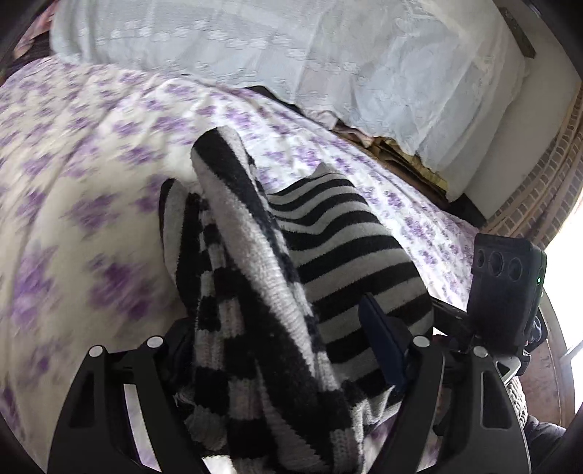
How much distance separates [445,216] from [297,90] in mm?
621

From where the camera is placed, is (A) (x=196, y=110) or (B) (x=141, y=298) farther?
(A) (x=196, y=110)

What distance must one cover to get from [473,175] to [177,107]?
3.769 ft

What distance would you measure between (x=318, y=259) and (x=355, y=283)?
3.1cm

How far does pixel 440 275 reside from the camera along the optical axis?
1.314 ft

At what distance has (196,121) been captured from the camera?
294 millimetres

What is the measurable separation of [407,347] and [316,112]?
2.156ft

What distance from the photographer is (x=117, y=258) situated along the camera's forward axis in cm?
12.0

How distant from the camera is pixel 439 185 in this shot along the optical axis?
2.560ft

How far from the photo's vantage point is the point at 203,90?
14.44 inches

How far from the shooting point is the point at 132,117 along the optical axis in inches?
9.09

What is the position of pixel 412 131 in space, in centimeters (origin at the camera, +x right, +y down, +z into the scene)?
(40.1, -35.0, 58.8)

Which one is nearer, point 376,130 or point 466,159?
point 376,130

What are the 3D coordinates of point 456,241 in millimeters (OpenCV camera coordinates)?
(553, 7, 593)

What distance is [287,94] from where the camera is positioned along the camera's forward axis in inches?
21.42

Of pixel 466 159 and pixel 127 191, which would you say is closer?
pixel 127 191

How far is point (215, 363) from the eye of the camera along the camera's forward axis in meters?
0.08

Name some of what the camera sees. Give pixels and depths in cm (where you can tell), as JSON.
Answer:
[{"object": "black-and-white striped knit garment", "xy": [328, 236], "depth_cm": 15.0}, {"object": "white lace cover", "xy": [291, 54]}]
